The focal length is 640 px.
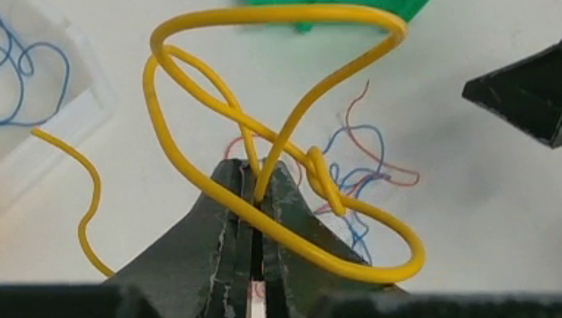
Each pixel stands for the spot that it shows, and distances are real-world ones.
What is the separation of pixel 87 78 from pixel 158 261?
0.391m

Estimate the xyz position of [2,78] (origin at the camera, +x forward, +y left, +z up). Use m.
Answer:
(0.483, 0.215, 0.062)

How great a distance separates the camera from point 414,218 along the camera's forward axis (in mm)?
548

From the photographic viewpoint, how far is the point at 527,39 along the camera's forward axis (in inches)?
25.93

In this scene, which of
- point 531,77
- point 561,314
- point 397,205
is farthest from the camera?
point 397,205

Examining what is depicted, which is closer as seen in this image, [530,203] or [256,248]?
[256,248]

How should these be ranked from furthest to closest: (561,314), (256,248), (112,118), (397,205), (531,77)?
(397,205), (112,118), (531,77), (256,248), (561,314)

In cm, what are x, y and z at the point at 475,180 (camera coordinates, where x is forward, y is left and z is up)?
(58.0, -17.4, -1.8)

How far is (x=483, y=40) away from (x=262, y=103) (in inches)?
9.90

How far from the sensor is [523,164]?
0.601m

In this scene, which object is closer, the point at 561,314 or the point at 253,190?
the point at 561,314

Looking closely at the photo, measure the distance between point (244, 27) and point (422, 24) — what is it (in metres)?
0.184

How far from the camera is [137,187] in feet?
1.594

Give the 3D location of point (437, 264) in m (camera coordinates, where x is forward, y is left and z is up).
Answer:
(0.540, -0.129, -0.085)

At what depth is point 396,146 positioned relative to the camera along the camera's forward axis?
1.857 ft

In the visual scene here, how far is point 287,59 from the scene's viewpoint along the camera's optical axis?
0.564m

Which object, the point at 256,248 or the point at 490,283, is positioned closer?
the point at 256,248

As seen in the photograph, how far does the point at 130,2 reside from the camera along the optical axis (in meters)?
0.537

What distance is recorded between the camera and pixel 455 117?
596mm

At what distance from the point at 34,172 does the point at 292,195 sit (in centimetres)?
36.2

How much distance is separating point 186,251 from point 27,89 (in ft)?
1.442

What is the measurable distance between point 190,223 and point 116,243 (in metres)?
0.382

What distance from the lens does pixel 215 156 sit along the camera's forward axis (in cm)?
51.2
